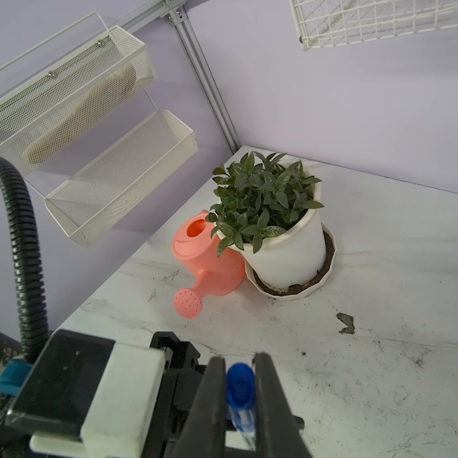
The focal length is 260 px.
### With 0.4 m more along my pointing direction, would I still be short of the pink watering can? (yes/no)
No.

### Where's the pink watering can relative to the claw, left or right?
left

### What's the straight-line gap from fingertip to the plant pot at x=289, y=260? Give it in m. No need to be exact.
0.28

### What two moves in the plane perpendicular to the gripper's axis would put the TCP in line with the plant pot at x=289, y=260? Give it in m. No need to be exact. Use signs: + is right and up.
0.07, -0.12

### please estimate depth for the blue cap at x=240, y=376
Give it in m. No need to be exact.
0.08

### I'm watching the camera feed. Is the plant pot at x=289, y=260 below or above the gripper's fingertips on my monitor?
Above.

